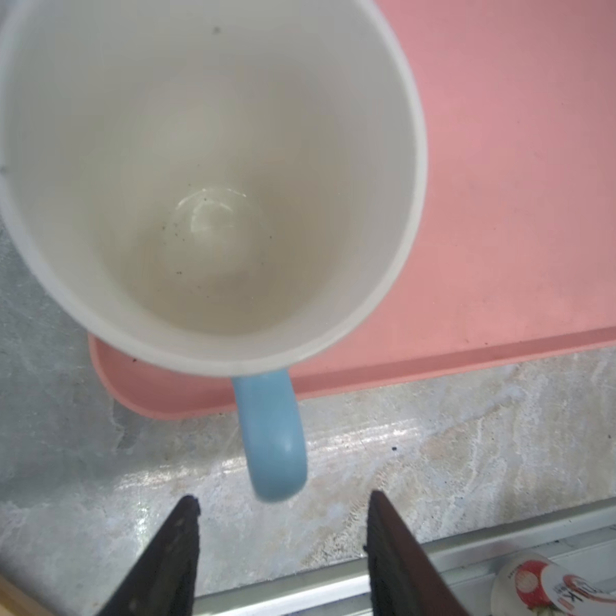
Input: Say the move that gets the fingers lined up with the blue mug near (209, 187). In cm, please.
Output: Just 3.0 cm to the left and 6.6 cm up.
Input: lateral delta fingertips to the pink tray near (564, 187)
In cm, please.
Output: It comes to 16.5 cm to the right.
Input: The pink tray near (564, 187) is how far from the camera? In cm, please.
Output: 19.8 cm.
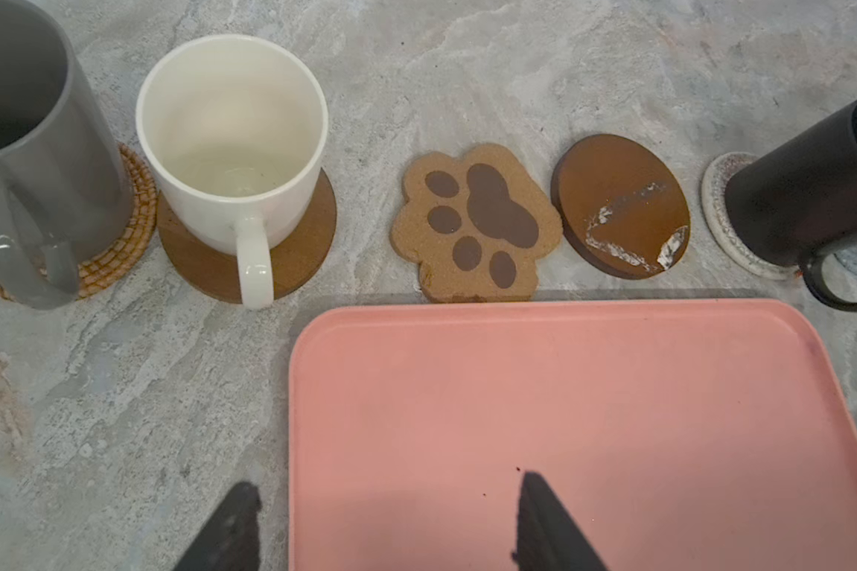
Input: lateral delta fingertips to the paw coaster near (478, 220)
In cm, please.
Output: It comes to 6.6 cm to the right.
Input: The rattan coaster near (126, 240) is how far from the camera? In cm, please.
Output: 29.1 cm.
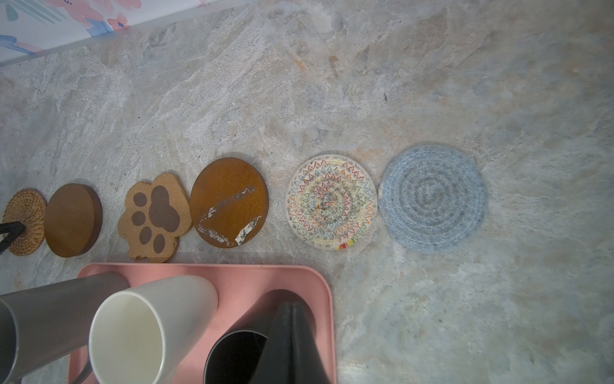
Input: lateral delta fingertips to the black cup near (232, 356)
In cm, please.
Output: It comes to 6.0 cm to the left.
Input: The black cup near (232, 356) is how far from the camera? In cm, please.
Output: 20.8 cm.
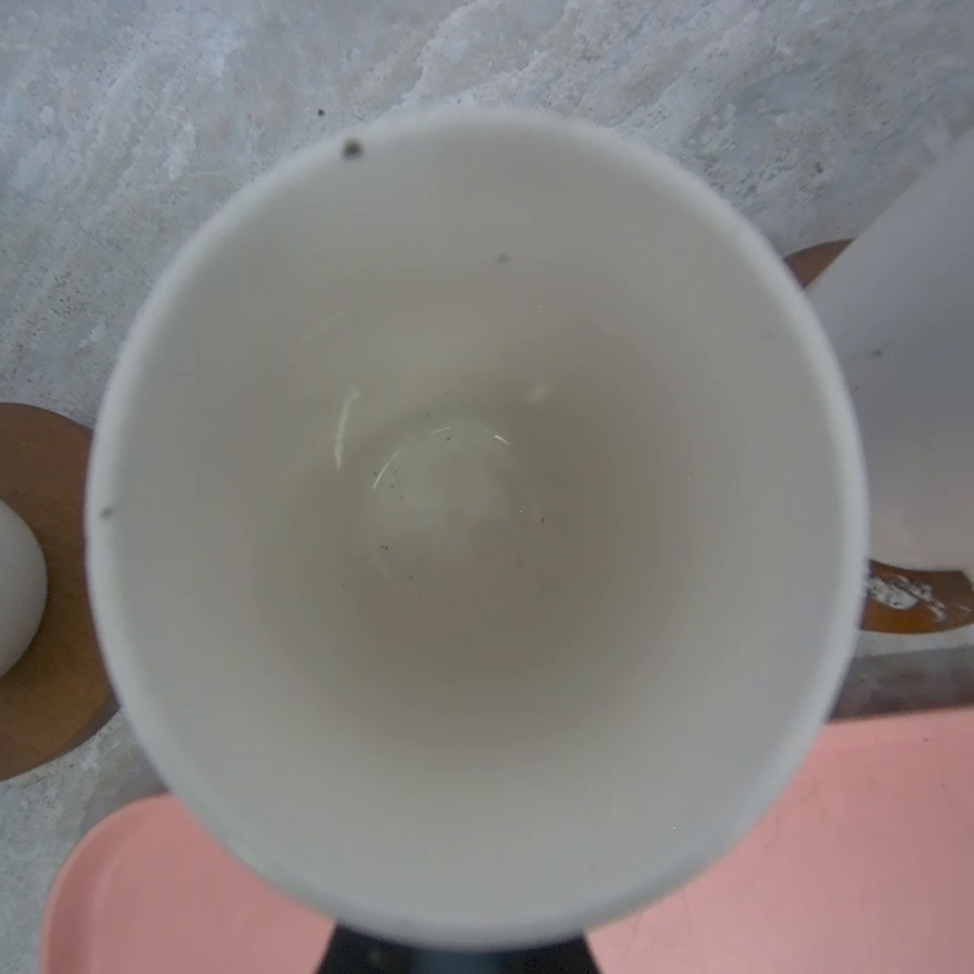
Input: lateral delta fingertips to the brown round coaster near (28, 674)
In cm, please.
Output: It comes to 12.2 cm to the left.
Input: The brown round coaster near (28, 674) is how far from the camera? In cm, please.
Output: 16.1 cm.
